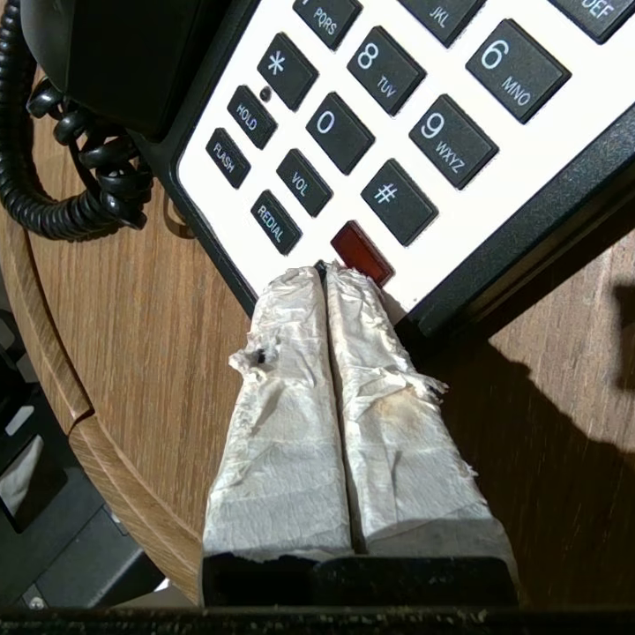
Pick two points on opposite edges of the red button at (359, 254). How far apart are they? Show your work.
Physical size ≈ 1.5 cm
Opposite edges: (339, 230), (383, 284)
Size in pixels = sqrt((383 - 339)^2 + (284 - 230)^2) = 70 px
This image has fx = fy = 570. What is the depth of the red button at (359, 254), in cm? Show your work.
Distance from the camera = focal length * physical size / size in pixels = 570 * 1.5 / 70 = 12.2 cm
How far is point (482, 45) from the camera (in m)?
0.095
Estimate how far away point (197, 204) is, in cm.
15.1
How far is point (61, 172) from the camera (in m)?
0.237
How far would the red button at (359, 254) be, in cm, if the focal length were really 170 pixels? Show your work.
Distance from the camera = focal length * physical size / size in pixels = 170 * 1.5 / 70 = 3.6 cm
